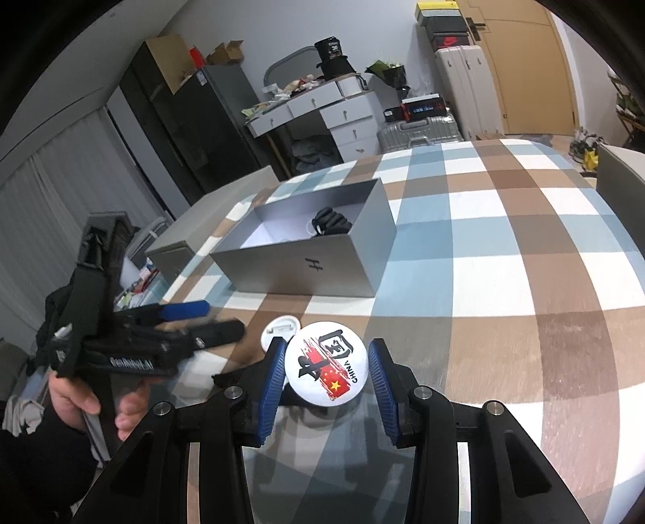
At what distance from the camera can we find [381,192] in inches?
8.73

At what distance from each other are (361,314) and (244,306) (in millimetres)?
143

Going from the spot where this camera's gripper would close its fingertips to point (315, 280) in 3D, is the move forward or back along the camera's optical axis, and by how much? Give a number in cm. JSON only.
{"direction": "forward", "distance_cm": 8.9}

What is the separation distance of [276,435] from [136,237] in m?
2.256

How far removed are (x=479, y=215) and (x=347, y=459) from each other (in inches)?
9.91

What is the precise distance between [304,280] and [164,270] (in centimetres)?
72.4

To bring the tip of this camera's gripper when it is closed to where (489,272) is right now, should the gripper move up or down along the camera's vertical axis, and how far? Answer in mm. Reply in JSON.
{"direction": "up", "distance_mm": 42}

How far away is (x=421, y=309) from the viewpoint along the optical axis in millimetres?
176

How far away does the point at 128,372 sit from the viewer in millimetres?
113

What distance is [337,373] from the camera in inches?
4.43

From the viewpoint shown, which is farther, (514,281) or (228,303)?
(228,303)

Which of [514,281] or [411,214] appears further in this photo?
[411,214]

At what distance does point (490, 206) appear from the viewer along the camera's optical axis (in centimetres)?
22.5

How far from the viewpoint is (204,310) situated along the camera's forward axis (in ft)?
0.819

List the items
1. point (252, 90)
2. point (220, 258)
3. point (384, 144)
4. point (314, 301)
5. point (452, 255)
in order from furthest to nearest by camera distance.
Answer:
point (252, 90), point (384, 144), point (220, 258), point (314, 301), point (452, 255)

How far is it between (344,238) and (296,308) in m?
0.095

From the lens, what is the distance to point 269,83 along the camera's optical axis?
1.631 m

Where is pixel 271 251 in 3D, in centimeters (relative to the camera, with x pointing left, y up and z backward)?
(5.1, 2.5, -21.2)

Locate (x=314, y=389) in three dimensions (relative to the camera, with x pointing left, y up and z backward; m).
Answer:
(0.007, -0.051, -0.108)

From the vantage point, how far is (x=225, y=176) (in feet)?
6.908

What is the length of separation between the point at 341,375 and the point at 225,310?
218 mm

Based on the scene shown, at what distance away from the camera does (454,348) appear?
143 millimetres

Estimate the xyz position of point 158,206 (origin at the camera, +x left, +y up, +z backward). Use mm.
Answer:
(2334, 1006, -2689)

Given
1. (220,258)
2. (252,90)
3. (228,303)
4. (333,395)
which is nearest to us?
(333,395)

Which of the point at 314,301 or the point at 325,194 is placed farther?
the point at 325,194

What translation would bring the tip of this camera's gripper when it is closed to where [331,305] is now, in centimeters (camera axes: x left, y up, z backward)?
(-0.1, 1.4, -8.9)

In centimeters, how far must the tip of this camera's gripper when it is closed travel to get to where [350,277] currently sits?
8.0
